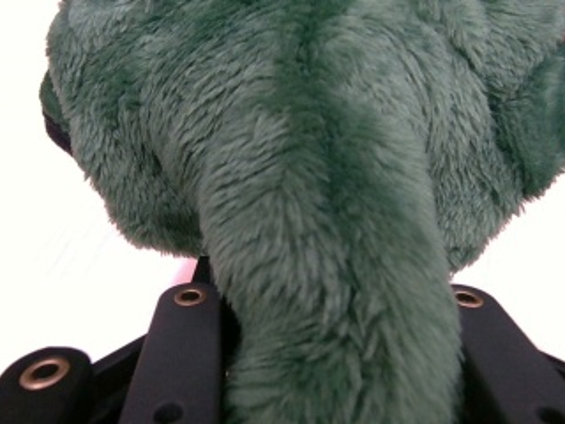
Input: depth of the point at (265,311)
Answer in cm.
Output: I'd say 6.5 centimeters.
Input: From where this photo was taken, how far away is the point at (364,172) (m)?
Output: The point at (364,172) sits about 0.066 meters away.
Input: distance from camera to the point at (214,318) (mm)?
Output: About 72 millimeters from the camera.
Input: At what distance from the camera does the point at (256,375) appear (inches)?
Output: Roughly 2.4 inches from the viewpoint.
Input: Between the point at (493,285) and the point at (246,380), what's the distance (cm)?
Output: ~21.4 centimeters
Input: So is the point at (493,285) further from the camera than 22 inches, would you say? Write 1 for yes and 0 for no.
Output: 0
